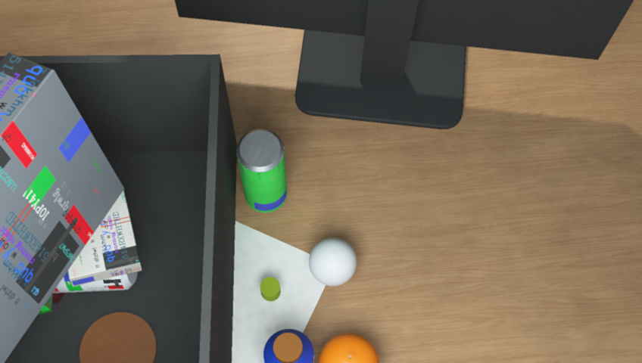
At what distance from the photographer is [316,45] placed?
1117mm

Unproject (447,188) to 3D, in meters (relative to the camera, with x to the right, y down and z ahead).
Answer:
(0.160, 0.009, 1.049)

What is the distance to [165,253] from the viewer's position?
1.01m

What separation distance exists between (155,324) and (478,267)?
0.39m

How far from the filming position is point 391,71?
1.07 meters

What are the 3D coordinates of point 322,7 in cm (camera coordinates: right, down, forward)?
(0.2, -20.9, 100.1)

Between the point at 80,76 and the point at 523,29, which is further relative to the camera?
the point at 523,29

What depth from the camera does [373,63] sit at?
105.4 cm

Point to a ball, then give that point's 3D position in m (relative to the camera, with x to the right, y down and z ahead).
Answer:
[332,262], at (0.013, 0.092, 0.950)

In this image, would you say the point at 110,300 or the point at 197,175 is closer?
the point at 110,300

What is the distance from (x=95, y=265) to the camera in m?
0.87

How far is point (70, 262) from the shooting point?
0.86 meters

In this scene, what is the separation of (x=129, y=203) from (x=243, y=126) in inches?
6.92

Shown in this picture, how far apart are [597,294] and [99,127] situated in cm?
62.9

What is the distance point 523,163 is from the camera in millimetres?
1063

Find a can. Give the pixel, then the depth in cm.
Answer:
[263, 169], 91.2 cm

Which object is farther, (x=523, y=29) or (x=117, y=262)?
(x=523, y=29)

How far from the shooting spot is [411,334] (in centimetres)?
97.5

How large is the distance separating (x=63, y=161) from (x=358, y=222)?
386 mm
